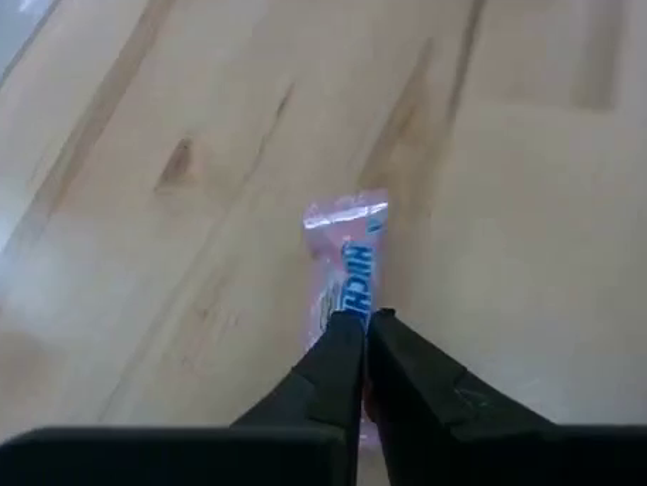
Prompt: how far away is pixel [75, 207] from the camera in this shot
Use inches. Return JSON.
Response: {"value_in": 6.1}

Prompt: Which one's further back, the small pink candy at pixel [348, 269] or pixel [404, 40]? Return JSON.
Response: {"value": "pixel [404, 40]"}

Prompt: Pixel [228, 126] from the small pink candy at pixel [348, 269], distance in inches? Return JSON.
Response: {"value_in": 2.8}

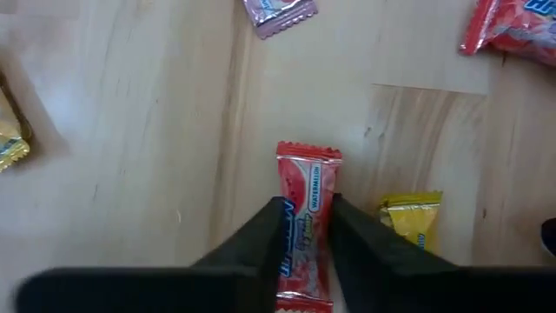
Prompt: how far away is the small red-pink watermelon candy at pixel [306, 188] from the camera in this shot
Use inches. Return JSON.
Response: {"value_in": 3.9}

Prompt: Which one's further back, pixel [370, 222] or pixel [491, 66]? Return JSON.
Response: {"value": "pixel [491, 66]"}

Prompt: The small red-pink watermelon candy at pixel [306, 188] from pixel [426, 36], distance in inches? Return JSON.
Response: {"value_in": 3.0}

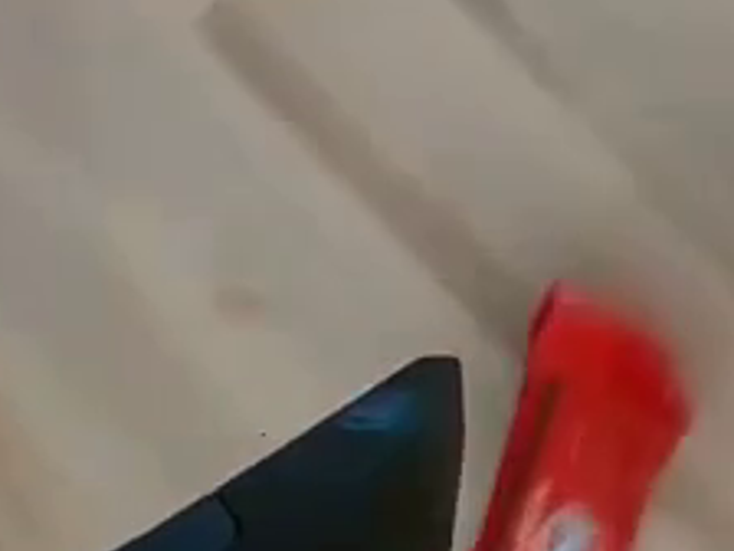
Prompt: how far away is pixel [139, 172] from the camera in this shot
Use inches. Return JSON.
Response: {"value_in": 9.3}

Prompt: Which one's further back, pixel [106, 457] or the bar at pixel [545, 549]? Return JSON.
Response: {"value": "pixel [106, 457]"}

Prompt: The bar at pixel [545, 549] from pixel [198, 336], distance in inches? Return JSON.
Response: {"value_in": 3.4}

